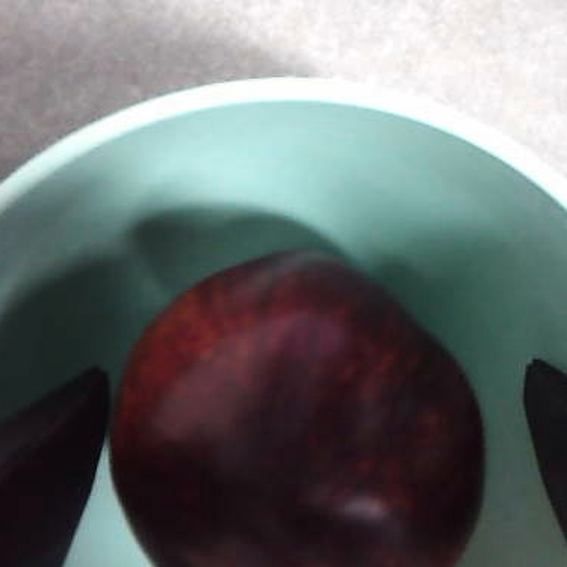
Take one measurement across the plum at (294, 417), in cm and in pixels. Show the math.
Physical size ≈ 5.7 cm
Endpoints: (114, 417), (480, 417)
Size in the image = 480 - 114 = 366 px
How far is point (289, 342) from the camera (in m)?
0.100
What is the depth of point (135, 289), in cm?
13.8
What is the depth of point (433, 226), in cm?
13.2
